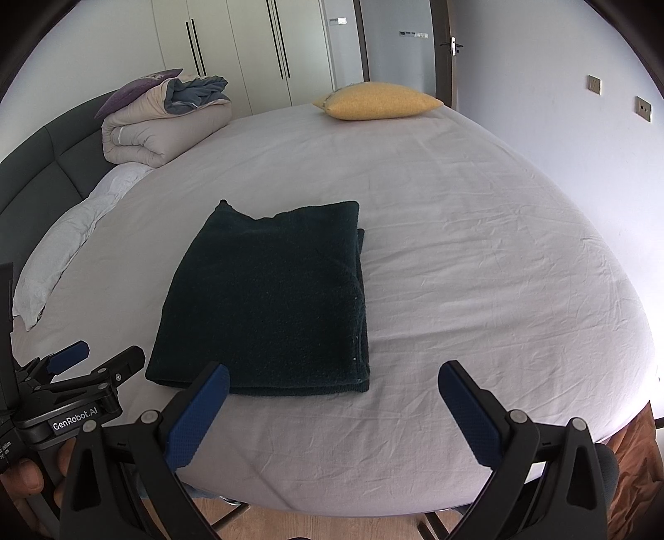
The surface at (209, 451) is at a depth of 6.6 in.
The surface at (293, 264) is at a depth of 9.5 in.
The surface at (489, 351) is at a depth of 7.6 in.
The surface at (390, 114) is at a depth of 30.6 in.
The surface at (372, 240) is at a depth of 12.6 in.
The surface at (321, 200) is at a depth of 16.8 in.
